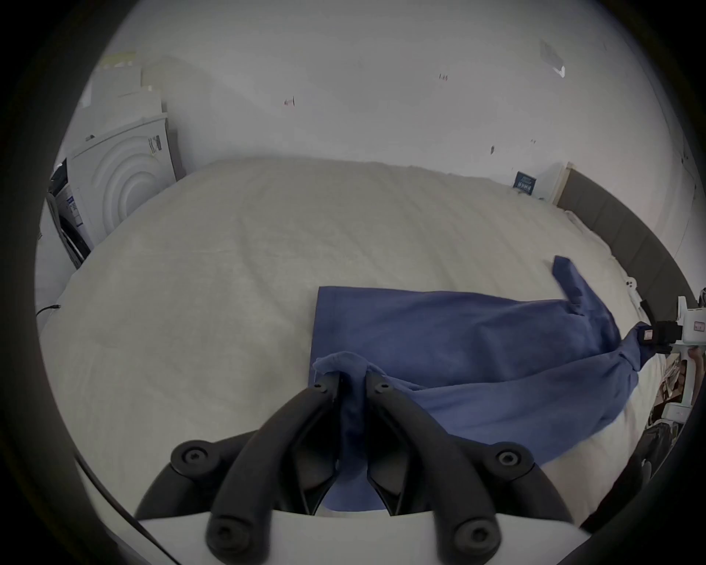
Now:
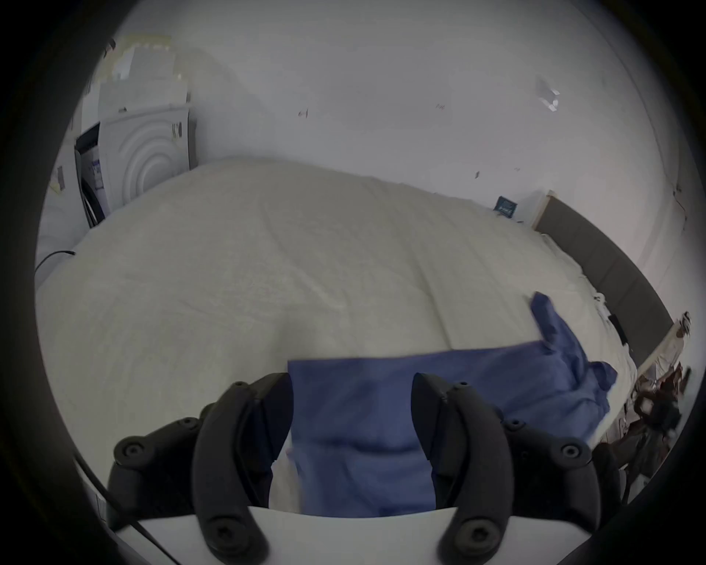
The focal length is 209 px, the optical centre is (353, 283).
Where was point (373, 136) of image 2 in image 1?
[372, 117]
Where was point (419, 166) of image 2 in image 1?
[427, 145]
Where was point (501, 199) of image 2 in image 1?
[519, 174]
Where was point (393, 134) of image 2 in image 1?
[394, 111]
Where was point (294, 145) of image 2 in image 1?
[285, 138]
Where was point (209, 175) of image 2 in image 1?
[191, 187]
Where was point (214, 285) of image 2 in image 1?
[180, 350]
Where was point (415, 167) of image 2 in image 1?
[423, 147]
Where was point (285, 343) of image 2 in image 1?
hidden
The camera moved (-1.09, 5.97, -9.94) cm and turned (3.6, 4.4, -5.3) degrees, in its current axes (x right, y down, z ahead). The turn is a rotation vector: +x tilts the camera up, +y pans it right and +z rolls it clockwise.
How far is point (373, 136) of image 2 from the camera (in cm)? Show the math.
Same point in image 1: (372, 117)
Lens distortion: too large to triangulate
Depth by eye ≈ 86.1 cm
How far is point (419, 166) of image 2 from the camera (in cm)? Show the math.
Same point in image 1: (427, 145)
Lens distortion: too large to triangulate
Depth by eye ≈ 95.8 cm
